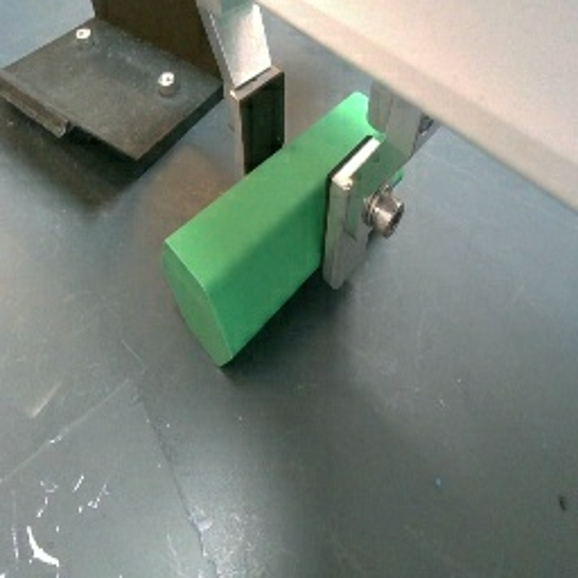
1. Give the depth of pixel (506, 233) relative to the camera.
16.8 centimetres
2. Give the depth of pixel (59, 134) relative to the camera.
14.0 centimetres
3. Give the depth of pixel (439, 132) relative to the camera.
20.6 centimetres
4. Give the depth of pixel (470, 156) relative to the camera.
19.6 centimetres
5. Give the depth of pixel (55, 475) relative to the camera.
11.3 centimetres
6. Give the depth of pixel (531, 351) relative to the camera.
13.8 centimetres
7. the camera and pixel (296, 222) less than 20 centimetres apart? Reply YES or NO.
YES
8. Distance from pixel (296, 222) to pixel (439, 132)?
12.4 centimetres
